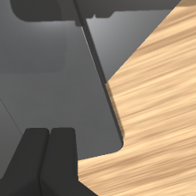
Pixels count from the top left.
Roughly how far is the point at [67, 30] from the phone at [39, 55] in the actual scene? [m] Leave out the unit.
0.027
Depth to the point at [175, 77], please. [m] Leave out the unit.
0.208
What is the distance between the camera and the phone at [39, 55]? [m] Leave out the unit.
0.182
Verify: the point at [67, 30] has smaller depth from the camera than the point at [92, 131]. Yes or no?
yes
